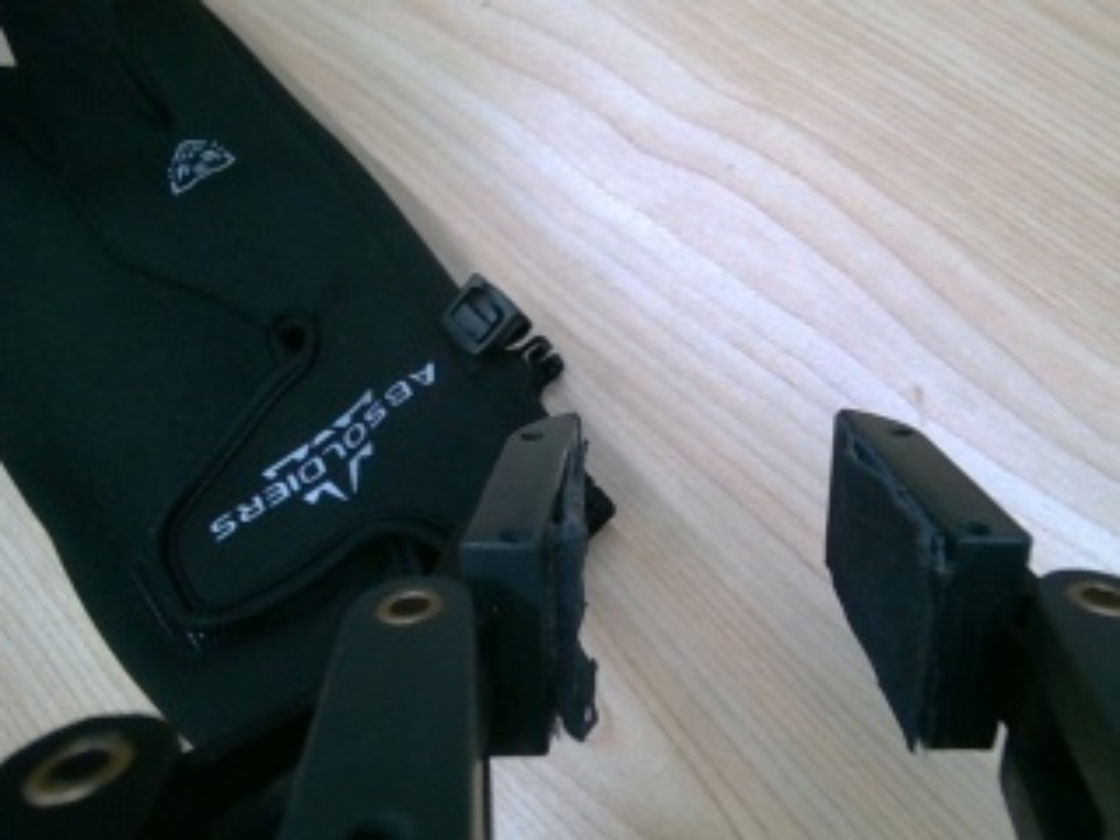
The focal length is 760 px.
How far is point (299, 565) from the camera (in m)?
0.138
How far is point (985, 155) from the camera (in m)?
0.196
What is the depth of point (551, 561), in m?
0.077
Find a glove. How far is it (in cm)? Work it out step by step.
Pixel: (250, 400)
Edge pixels: (14, 482), (337, 147)
Size in pixels = sqrt((337 - 14)**2 + (482 - 147)**2) = 465 px
Physical size ~ 10.2 cm
Depth = focal length * physical size / size in pixels = 760 * 10.2 / 465 = 16.7 cm
